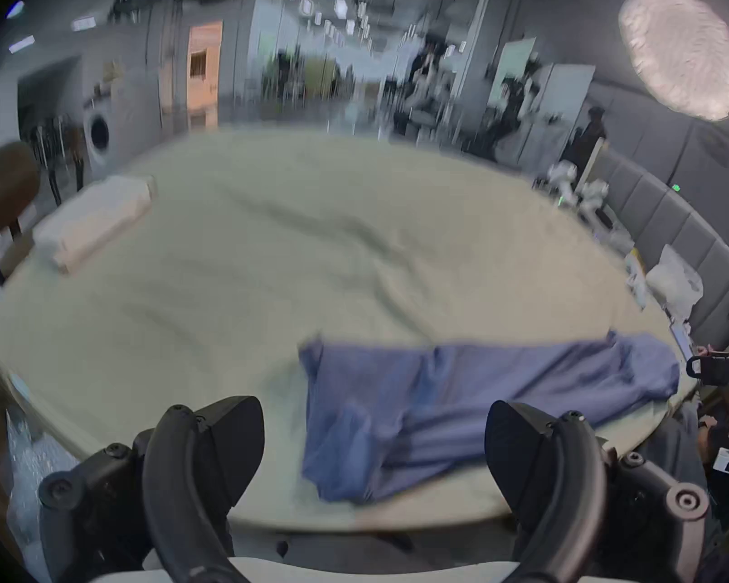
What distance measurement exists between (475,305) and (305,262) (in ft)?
0.76

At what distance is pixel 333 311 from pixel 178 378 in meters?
0.18

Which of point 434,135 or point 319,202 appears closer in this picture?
point 319,202

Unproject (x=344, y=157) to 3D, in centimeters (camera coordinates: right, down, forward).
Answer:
(-6.0, -37.4, 65.3)

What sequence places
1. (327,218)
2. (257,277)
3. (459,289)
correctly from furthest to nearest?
(327,218) > (459,289) > (257,277)

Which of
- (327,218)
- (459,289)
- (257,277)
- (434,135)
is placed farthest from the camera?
(434,135)

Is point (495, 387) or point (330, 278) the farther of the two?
point (330, 278)

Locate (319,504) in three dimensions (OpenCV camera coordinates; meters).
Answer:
(-0.036, 0.161, 0.149)

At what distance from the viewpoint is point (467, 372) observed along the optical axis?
0.23 m

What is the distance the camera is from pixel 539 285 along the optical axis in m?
0.39

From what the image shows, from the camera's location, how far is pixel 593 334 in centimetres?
32.4

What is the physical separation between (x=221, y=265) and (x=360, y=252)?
190mm

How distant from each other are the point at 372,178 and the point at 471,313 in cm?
40.4

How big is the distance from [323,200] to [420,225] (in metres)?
0.18

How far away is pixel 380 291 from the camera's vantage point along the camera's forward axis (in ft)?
1.03

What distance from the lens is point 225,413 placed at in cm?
7.3

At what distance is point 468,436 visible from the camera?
182mm

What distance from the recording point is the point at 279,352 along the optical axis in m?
0.23

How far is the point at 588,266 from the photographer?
0.51 meters

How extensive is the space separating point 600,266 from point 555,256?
0.762 ft

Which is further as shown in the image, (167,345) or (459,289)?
(459,289)

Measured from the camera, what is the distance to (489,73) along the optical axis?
3671 mm

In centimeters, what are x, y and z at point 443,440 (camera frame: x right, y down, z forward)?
(6.4, 12.4, 18.2)
